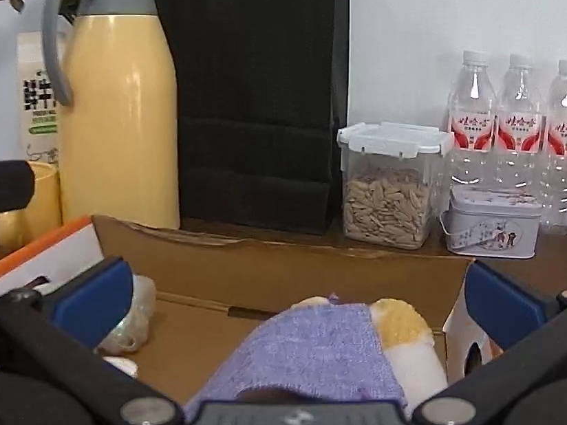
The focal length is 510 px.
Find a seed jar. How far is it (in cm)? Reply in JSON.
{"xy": [389, 187], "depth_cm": 56.1}
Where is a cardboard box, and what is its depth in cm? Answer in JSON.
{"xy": [300, 267], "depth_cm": 39.5}
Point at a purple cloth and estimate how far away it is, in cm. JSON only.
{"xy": [307, 353], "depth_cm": 25.3}
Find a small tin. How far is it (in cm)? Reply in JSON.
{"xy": [493, 222], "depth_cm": 53.8}
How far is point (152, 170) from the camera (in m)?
0.533
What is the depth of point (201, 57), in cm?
62.3
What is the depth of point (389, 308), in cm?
31.4
